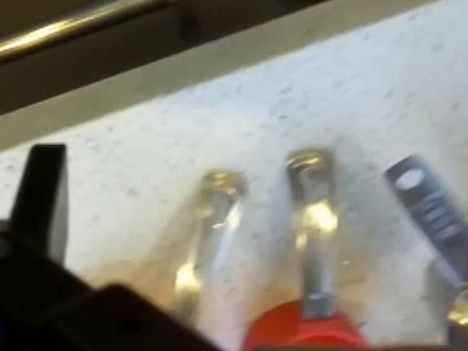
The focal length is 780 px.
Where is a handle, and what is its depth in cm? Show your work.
Position in the image: (310, 168)
Endpoints: (308, 149), (321, 318)
Apparent size = sqrt((321 - 308)**2 + (318 - 149)**2) = 169 px
True size ~ 7.3 cm
Distance from the camera = focal length * true size / apparent size = 780 * 7.3 / 169 = 33.7 cm
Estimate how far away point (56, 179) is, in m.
0.14
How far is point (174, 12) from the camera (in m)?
0.39
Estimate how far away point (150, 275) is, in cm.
34.8
